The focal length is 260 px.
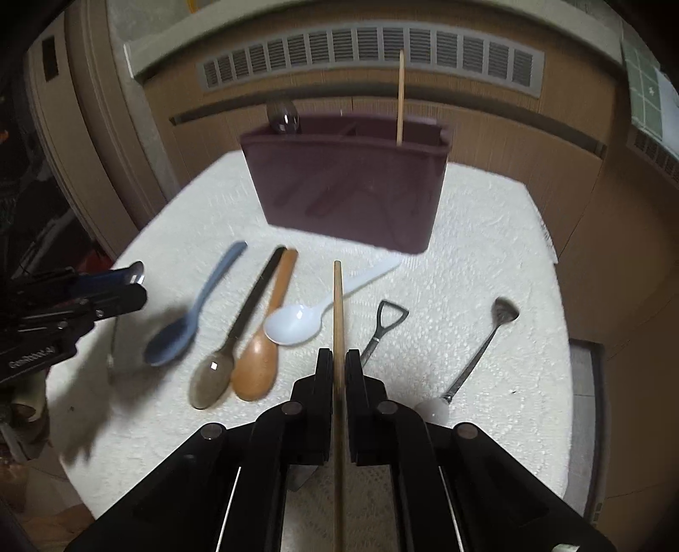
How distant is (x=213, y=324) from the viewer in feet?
0.67

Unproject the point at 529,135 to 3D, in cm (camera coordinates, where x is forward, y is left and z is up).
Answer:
(26.6, -29.1, 23.2)

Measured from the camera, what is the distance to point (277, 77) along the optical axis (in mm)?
324

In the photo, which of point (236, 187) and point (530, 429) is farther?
point (236, 187)

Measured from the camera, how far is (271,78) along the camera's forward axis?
327 millimetres

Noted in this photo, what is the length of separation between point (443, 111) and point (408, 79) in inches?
2.81

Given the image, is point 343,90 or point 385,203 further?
point 343,90

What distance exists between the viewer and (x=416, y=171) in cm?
16.9

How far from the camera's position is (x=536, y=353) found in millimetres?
159

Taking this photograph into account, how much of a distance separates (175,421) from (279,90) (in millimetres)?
484

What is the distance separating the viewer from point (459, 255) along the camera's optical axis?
0.23 m

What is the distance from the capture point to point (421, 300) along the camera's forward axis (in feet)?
0.66

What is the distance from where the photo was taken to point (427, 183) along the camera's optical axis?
0.571 feet

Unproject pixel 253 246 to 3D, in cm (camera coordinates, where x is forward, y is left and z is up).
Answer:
(26.1, 8.9, 4.4)

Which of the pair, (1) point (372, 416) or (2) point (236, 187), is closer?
(1) point (372, 416)

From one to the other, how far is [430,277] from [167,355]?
0.749 ft

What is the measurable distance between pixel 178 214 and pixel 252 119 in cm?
23.6

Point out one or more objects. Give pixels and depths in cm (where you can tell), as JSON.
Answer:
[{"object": "small metal spoon", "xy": [484, 344], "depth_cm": 17.1}, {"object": "wooden spoon", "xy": [263, 353], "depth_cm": 17.6}, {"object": "dark-handled spoon", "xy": [229, 353], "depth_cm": 18.3}, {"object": "wooden chopstick", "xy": [338, 297]}, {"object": "shovel-shaped spoon", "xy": [382, 325], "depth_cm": 19.2}, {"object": "white plastic spoon", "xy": [297, 325], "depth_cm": 19.5}]
